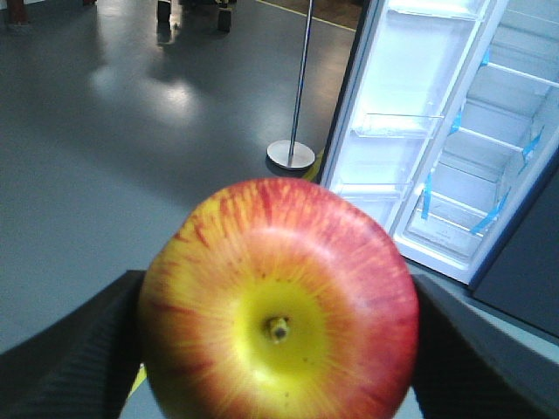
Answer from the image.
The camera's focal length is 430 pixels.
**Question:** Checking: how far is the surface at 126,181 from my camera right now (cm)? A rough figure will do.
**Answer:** 208

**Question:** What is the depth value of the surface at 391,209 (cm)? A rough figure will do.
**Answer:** 169

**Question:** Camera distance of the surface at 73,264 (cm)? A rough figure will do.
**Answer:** 165

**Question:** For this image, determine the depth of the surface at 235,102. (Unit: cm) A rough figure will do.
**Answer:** 287

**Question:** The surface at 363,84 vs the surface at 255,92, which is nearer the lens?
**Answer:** surface at 363,84

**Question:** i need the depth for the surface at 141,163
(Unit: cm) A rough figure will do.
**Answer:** 220

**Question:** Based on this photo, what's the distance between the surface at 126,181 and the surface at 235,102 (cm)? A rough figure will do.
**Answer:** 107

